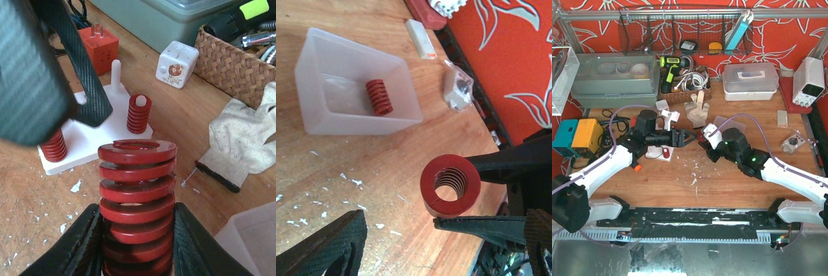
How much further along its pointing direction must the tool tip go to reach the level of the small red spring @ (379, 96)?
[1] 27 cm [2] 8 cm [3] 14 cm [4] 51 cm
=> 1
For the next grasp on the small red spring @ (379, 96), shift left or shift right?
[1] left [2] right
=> 1
